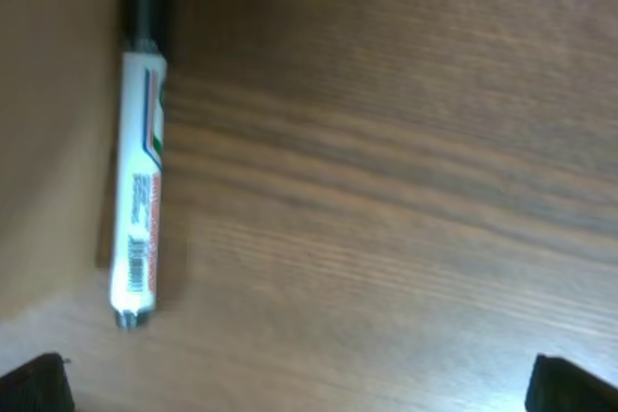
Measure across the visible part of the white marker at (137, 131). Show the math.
True span: about 1.5 cm
Opposite edges: (119, 131), (163, 133)
Span in the image = sqrt((163 - 119)^2 + (133 - 131)^2) = 44 px
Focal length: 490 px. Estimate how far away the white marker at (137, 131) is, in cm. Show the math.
Depth = focal length * true span / span in the image = 490 * 1.5 / 44 = 16.7 cm
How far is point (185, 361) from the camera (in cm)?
20.0
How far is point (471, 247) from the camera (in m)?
0.18
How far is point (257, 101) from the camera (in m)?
0.18
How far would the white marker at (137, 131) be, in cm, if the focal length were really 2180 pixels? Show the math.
Depth = focal length * true span / span in the image = 2180 * 1.5 / 44 = 74.3 cm
